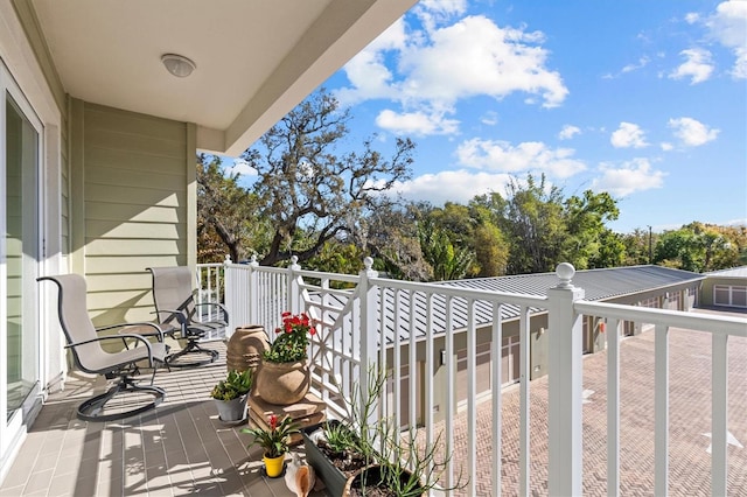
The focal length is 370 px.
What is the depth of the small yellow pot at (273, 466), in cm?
202.0
